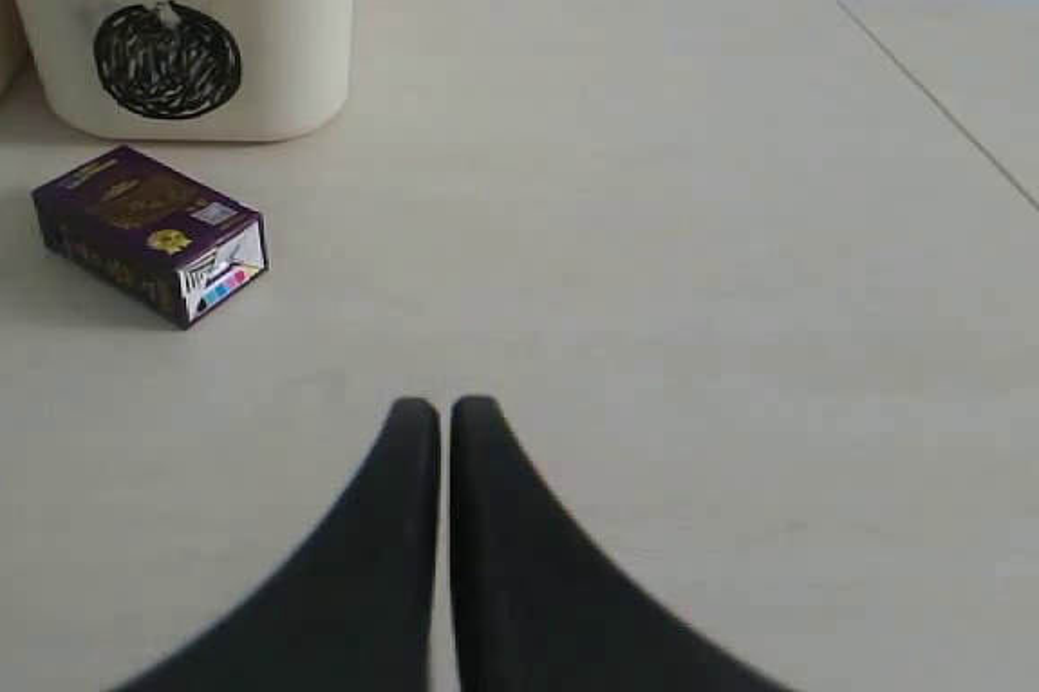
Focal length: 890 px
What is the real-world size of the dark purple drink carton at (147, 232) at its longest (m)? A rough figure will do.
close to 0.09 meters
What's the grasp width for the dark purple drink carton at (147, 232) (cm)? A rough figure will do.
It's about 6 centimeters across.
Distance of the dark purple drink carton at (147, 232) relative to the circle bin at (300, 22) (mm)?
Close to 132 millimeters.
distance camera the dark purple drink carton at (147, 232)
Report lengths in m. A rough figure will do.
It's roughly 0.36 meters from the lens.
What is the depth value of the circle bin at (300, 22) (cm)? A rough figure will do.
Its depth is about 43 centimeters.
